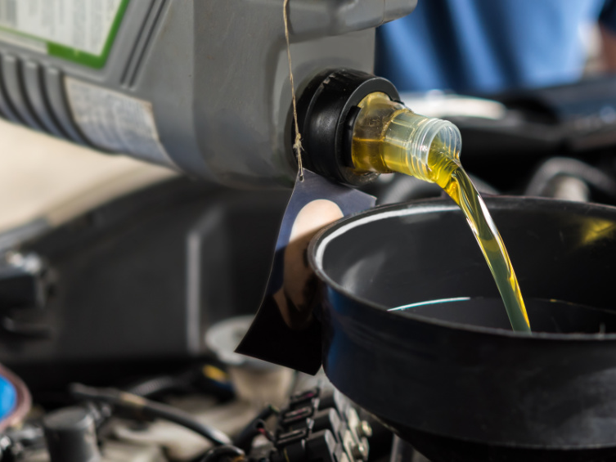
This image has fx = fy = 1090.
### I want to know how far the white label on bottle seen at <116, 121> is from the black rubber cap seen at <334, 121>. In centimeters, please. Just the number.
13.1

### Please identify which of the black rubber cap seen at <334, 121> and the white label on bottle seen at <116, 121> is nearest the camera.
black rubber cap

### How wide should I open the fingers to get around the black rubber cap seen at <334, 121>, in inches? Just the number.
1.6

